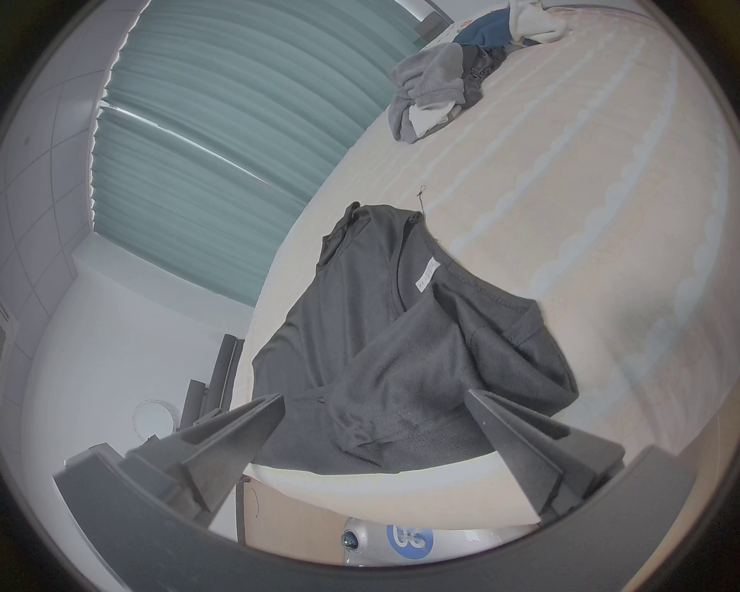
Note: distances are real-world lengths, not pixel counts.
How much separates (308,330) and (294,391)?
10.8cm

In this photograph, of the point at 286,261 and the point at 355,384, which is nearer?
the point at 355,384

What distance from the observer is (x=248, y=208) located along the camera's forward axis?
1558mm

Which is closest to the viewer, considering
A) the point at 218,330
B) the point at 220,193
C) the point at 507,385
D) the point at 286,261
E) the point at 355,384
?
the point at 507,385

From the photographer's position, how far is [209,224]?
156.7 cm

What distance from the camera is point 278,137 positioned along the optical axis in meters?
1.172

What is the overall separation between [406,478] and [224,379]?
2417 mm

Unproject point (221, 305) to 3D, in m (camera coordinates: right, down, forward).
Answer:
(-1.868, 0.126, 2.171)

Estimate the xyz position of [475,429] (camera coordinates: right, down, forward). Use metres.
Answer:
(0.063, 0.080, 0.096)

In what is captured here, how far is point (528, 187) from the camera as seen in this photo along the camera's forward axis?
0.131 m

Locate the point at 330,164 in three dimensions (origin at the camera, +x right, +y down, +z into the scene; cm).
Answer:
(-29.9, -103.2, 138.9)

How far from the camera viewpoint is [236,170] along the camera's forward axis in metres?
1.288

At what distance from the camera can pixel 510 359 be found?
9.7cm

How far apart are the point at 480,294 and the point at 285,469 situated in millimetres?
354

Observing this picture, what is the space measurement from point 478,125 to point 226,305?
285.2 centimetres

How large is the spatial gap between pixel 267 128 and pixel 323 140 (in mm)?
438

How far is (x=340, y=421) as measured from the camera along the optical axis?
166 millimetres

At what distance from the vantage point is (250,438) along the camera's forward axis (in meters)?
0.060

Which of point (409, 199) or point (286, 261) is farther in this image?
point (286, 261)

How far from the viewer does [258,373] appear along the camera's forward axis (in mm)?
499

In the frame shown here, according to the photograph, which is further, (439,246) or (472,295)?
(439,246)

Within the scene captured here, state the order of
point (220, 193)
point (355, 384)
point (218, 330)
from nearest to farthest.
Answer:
point (355, 384) → point (220, 193) → point (218, 330)

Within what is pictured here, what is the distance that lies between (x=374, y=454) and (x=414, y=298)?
0.142 m
